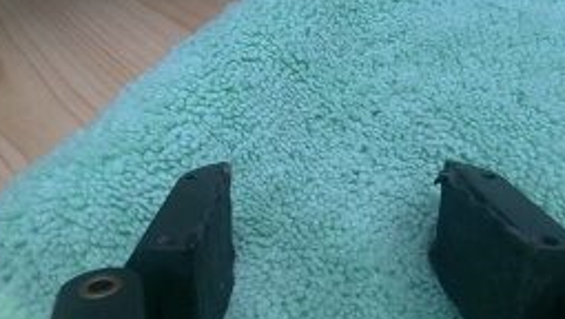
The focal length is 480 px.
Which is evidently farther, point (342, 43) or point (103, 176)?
point (342, 43)

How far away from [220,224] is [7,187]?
7.7cm

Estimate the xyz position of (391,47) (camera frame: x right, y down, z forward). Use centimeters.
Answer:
(3.2, -3.3, 14.2)

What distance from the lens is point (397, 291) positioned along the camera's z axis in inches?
3.61

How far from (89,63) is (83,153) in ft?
0.15

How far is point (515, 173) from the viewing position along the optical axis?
0.10 metres

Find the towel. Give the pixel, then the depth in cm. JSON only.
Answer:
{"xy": [444, 74], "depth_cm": 13.0}

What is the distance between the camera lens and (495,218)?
0.242ft

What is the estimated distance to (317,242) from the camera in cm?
9.9

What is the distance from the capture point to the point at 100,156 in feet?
0.42

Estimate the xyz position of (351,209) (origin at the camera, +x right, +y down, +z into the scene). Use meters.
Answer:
(0.015, 0.011, 0.102)

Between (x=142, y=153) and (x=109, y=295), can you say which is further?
(x=142, y=153)

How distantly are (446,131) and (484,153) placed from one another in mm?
11

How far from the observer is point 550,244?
0.07 meters

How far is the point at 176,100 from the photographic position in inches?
5.50

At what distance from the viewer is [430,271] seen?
0.09m

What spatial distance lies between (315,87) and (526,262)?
0.08 m

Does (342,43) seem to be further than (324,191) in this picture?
Yes
